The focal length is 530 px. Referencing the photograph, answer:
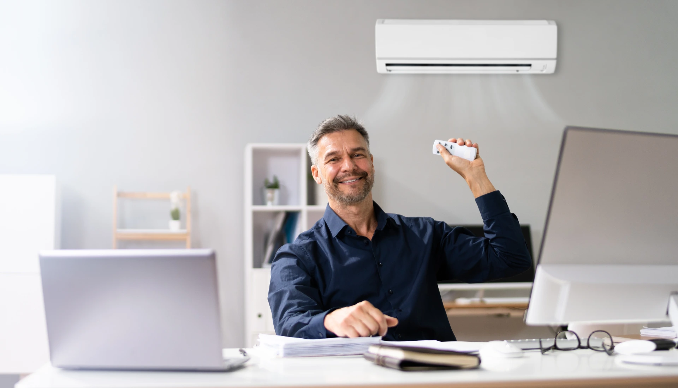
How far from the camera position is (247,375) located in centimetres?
88

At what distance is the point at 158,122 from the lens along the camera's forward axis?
3.59 metres

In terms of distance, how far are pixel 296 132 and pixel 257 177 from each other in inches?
16.3

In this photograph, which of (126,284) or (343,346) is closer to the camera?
(126,284)

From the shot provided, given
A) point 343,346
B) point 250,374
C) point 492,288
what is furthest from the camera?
point 492,288

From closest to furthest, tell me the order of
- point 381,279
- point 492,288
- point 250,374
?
point 250,374
point 381,279
point 492,288

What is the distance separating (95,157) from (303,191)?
1435 mm

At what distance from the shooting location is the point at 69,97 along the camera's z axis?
140 inches

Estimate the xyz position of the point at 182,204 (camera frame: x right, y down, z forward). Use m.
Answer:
(-1.06, 0.07, 3.57)

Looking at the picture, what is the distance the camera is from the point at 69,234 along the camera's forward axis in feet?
11.4

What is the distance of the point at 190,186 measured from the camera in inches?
141

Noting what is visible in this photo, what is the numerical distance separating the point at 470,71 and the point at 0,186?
310 centimetres

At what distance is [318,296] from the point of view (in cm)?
162

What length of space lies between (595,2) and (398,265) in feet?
10.5

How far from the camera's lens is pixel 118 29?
3611 mm

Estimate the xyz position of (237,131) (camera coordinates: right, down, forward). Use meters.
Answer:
(-0.70, -0.43, 3.63)

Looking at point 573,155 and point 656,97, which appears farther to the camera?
point 656,97

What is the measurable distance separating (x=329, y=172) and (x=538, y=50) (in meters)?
2.46

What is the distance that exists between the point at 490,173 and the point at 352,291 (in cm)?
238

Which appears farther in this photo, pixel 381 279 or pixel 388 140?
pixel 388 140

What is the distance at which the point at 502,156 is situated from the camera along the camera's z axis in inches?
148

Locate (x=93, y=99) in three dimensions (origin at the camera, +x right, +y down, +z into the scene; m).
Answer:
(-1.65, -0.63, 3.56)

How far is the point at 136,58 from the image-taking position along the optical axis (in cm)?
361
